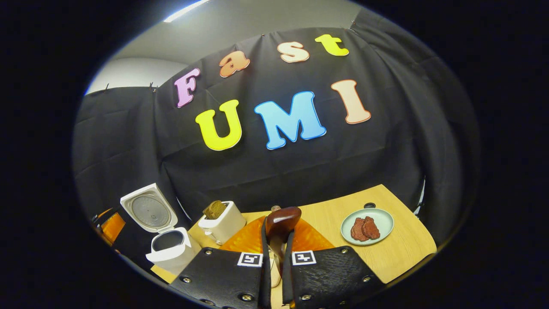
Between pixel <176, 99> and pixel <359, 219>, which is further from where the shot was taken?
pixel <176, 99>
Tell me the distance between the camera and pixel <381, 187>. Report lengths in m.
0.518
Estimate how far from the lens pixel <248, 98> is. Report lengths in m.
0.714
How far is pixel <176, 99> located from pixel <185, 89>? Report lengths in m.
0.107
What's the depth to pixel <185, 89>? Report lengths in m.
0.740
how far between pixel <381, 187> and pixel <359, 219>
Report lengths in m.
0.272
